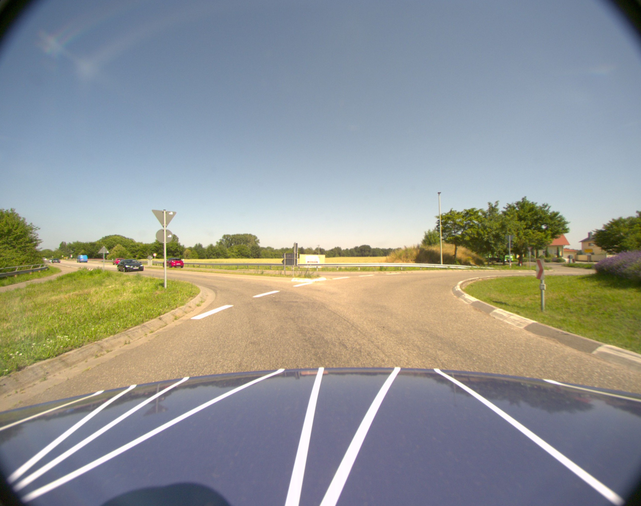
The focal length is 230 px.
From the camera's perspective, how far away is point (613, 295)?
609 centimetres

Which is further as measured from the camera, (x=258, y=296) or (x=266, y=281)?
(x=266, y=281)

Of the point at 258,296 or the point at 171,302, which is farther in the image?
the point at 258,296

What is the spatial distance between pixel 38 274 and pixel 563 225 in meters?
62.7

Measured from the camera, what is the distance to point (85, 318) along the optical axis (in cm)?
575

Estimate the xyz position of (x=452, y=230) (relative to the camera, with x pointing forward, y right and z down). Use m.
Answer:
(31.44, 18.23, -3.45)

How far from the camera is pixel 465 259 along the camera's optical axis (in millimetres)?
34864

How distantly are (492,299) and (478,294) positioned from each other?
89 centimetres

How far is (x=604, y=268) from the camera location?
24.5ft

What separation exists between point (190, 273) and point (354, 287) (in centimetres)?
1749

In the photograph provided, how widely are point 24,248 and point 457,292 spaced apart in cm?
4323

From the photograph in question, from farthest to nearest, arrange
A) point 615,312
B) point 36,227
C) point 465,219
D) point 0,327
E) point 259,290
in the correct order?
1. point 36,227
2. point 465,219
3. point 259,290
4. point 0,327
5. point 615,312

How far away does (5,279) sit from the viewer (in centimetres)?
1854

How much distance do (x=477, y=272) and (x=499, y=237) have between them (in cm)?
1051

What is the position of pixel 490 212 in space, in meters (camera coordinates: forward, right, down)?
(28.51, 21.40, -5.48)

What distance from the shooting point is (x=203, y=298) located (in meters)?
9.03

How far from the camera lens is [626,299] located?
225 inches

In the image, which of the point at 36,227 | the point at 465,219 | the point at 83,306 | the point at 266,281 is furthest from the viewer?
the point at 36,227

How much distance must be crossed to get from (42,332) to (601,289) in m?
14.3

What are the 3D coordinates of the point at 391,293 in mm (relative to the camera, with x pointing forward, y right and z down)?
(9488, 2936, 1595)

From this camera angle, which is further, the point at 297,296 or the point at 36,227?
the point at 36,227

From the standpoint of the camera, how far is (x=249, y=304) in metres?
8.01

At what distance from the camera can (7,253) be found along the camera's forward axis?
22920 mm
